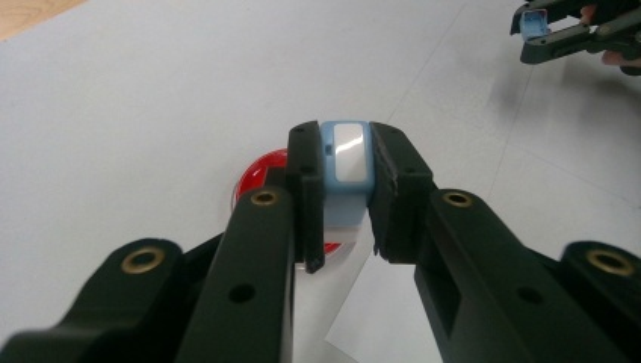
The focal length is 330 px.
What's the distance to point column 218, row 177 from the camera position? Reply in plain English. Answer: About 21.8cm.
How much distance separates the camera from point column 481, row 24? Reply in plain English. Answer: It's about 35.9cm away.
Depth reading at point column 383, row 301? Reply in plain English. Answer: 18.8cm or so.
If I'm looking through this camera, how far away is point column 62, row 244? Reply in plain English. Answer: Roughly 18.4cm from the viewpoint.
For this image, is point column 460, row 327 less than 11cm away from the camera? Answer: yes
